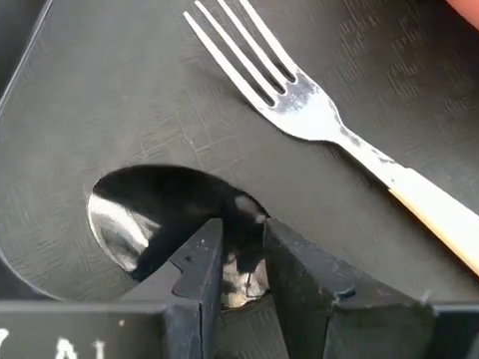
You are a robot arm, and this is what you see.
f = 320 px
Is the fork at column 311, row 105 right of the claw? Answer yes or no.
Yes.
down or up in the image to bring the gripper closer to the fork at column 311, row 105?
Up.
